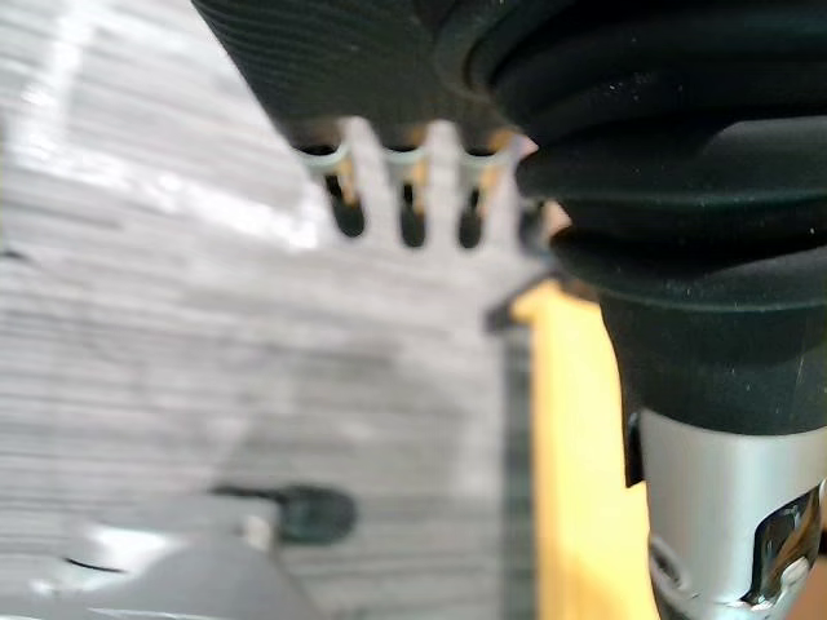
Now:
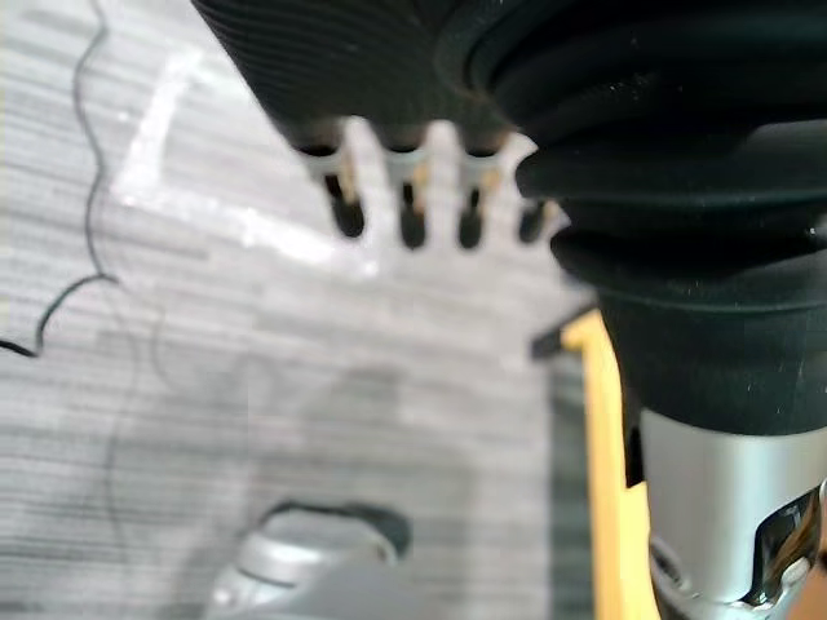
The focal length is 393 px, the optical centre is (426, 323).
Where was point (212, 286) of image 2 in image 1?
[128, 259]
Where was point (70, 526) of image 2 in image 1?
out of view
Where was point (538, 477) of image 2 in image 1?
[490, 449]
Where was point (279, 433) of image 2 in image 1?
[211, 417]
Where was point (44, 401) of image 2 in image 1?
out of view
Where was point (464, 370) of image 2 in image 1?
[415, 343]
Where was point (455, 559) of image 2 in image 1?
[404, 536]
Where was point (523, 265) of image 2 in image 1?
hidden
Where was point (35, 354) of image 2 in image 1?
out of view
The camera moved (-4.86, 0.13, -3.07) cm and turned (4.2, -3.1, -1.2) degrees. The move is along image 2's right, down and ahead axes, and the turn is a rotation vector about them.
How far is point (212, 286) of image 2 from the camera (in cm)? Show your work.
Same point in image 1: (128, 259)
Lens distortion: small
Corrected for the turn = (128, 259) rotated by (-4.2, 3.1, 1.2) degrees = (164, 284)
Parallax in x = 164 − 212 = -48 px
Pixels from centre = 164 − 426 = -262 px
Depth = (focal length × move right − pixels from centre × move ahead) / parallax = (393 × (-4.86) − (-262) × (-3.07)) / (-48) = (-1909.98 − 804.34) / (-48) = -2714.32 / (-48) = 56.5 cm
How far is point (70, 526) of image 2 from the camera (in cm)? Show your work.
Same point in image 1: out of view, so can't triangulate
Depth by eye ≈ 42.6 cm
